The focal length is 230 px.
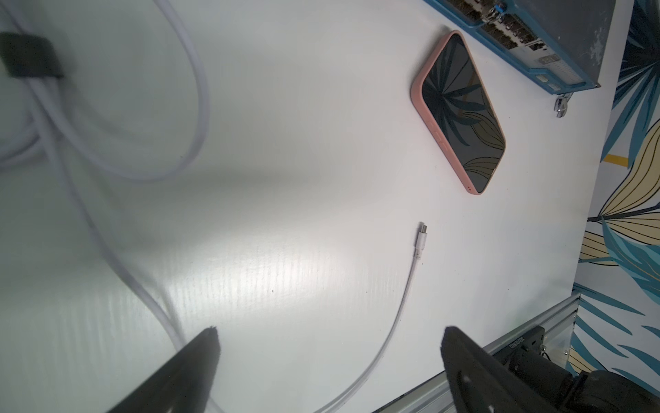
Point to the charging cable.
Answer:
(408,286)

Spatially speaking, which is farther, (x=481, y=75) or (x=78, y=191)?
(x=481, y=75)

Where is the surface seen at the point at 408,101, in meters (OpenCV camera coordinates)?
(0.069, -0.085, 0.201)

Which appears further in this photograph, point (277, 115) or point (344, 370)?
point (344, 370)

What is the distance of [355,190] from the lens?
18.7 centimetres

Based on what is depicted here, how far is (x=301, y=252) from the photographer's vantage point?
0.564ft

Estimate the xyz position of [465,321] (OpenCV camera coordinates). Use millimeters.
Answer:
(179, 144, 303)

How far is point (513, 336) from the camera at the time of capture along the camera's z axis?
384mm

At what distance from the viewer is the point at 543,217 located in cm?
37.6

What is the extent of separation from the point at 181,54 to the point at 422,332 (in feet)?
1.015

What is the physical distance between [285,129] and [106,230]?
0.357 feet

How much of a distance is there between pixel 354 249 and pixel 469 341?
11.8 cm

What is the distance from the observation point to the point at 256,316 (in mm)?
162

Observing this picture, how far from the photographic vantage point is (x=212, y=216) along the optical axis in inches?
5.49

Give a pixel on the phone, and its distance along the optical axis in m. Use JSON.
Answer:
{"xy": [460, 114], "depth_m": 0.221}

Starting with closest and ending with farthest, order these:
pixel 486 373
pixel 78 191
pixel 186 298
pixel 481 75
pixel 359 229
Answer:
pixel 486 373 < pixel 78 191 < pixel 186 298 < pixel 359 229 < pixel 481 75

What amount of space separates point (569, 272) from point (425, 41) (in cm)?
56.8

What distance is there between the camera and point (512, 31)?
0.715 feet

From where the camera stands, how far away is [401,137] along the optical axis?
203 millimetres
